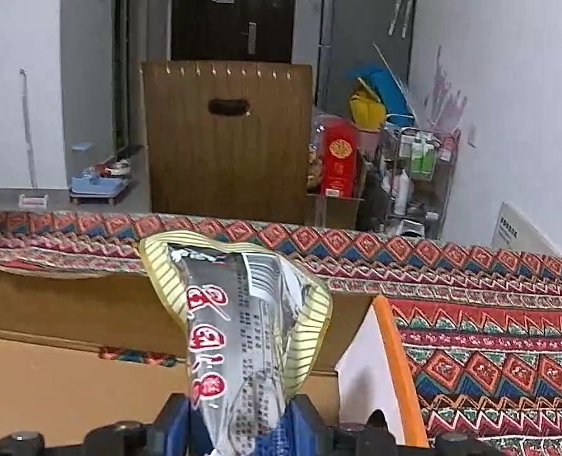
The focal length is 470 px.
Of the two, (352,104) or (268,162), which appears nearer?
(268,162)

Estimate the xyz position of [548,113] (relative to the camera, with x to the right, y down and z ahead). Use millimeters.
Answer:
(730, -333, 1118)

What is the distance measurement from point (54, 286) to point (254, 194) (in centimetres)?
80.6

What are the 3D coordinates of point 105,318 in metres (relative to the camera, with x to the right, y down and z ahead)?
(-0.122, 0.061, 0.310)

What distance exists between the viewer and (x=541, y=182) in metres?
1.157

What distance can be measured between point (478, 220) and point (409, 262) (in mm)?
1214

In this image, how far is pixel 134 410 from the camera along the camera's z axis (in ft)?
0.889

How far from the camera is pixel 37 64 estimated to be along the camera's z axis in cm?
234.9

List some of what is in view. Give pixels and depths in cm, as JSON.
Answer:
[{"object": "silver yellow-edged wrapper", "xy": [238, 344], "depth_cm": 13.3}, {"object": "open cardboard box", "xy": [61, 319], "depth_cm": 31.2}]

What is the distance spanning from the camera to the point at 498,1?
141.2 centimetres

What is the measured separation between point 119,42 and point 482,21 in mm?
2653

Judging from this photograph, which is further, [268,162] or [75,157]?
[75,157]

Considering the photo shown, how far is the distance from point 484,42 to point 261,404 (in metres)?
1.805

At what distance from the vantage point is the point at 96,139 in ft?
9.903

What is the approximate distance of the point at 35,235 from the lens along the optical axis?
498mm

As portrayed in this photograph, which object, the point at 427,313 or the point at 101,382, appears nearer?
the point at 101,382

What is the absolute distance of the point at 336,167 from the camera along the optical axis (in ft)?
5.894

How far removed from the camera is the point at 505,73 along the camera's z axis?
1.402m
